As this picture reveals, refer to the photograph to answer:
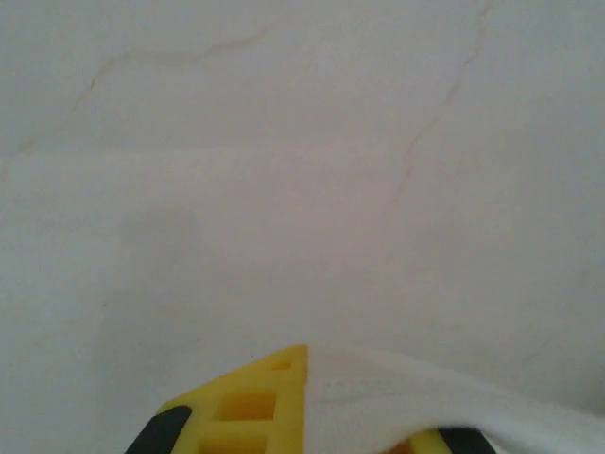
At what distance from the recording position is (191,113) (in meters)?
0.170

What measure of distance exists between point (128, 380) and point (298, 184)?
0.117 m

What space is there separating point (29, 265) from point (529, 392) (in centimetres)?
28.8

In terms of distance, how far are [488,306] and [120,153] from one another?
221 millimetres

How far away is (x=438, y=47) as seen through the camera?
0.719ft

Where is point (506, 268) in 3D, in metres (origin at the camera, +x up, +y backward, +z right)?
(-0.026, -0.234, 0.129)

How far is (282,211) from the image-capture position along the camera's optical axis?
0.184 metres

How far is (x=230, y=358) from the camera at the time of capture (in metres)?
0.174

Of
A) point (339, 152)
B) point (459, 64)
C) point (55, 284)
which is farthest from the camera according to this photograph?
point (459, 64)

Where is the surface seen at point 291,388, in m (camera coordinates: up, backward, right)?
(-0.030, -0.070, -0.002)

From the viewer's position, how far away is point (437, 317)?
215 mm

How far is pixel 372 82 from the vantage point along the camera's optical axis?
203 mm

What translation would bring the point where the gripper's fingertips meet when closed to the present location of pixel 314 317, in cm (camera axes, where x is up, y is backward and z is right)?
(-1.1, -9.5, 0.4)

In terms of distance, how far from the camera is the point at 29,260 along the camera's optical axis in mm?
148

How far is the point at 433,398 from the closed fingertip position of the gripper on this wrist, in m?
0.036

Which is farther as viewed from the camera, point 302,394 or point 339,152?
point 339,152

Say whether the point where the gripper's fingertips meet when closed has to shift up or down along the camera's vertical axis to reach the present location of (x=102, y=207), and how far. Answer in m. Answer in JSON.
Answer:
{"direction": "up", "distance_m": 0.043}

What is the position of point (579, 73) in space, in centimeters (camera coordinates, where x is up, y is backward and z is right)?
(10.9, -26.2, 19.6)

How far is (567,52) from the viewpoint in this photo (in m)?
0.258

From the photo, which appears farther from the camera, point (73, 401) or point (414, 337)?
point (414, 337)

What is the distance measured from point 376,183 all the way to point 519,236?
11.0 cm

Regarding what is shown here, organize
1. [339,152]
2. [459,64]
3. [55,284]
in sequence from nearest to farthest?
1. [55,284]
2. [339,152]
3. [459,64]

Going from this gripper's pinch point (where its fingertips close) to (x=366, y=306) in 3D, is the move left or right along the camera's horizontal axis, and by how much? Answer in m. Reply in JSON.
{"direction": "right", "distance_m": 0.032}

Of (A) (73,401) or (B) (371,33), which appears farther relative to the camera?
(B) (371,33)

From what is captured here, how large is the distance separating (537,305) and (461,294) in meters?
0.065

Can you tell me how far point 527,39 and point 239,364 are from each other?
0.886 ft

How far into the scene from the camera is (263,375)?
7.5 centimetres
